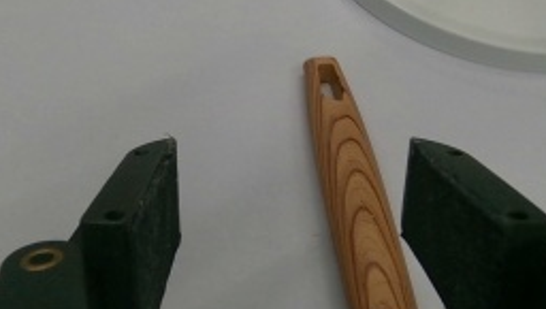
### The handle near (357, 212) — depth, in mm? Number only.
156

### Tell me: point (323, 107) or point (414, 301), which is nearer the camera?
point (414, 301)

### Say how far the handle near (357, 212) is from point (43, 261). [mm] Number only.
108

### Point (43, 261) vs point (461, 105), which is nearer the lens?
point (43, 261)

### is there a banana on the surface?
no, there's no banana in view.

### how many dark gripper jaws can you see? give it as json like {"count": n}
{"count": 2}

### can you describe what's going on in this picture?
a brown wooden handle with a curvy grain pattern and a hole near its tip lies on a plain pale surface, between two dark gripper jaws. the edge of a rounded white object shows in the top right corner.

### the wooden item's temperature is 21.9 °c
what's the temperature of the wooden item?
21.9 °c

